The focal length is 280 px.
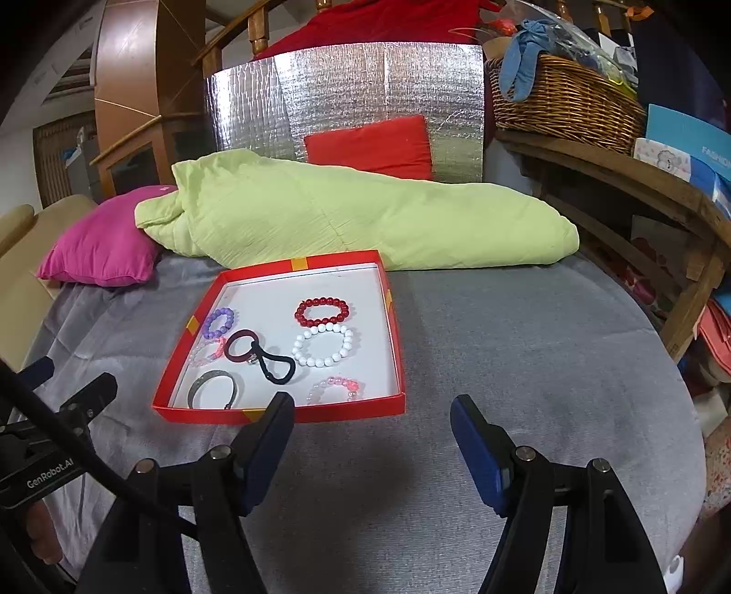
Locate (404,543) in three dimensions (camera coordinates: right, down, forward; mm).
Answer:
(24, 156, 151)

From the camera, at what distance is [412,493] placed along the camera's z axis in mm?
181

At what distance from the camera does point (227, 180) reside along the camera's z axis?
1.387 ft

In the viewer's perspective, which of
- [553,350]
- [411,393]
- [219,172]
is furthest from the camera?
[219,172]

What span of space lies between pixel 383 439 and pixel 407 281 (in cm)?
24.8

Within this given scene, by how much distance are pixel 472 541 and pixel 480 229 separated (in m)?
0.40

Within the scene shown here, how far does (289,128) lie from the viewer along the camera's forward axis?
2.583ft

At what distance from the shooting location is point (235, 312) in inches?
14.62

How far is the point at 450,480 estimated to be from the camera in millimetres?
186

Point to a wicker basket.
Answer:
(567, 105)

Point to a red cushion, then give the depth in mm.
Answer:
(370, 146), 774 mm

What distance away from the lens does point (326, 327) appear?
0.32 metres

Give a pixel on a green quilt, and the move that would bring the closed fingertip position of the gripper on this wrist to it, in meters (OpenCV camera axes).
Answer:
(343, 219), offset (-0.043, -0.196, 0.286)

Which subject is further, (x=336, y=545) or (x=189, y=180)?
(x=189, y=180)

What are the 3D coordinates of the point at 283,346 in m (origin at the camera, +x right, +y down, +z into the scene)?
(-0.100, 0.028, 0.309)

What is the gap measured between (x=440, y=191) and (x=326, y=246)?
220mm

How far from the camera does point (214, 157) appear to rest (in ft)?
1.51

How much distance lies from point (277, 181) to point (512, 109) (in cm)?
61.1

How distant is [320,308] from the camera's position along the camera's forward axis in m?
0.36

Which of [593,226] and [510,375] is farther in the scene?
[593,226]

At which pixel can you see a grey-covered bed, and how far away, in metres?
(525,365), 0.268 metres

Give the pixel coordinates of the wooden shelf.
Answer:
[616,178]
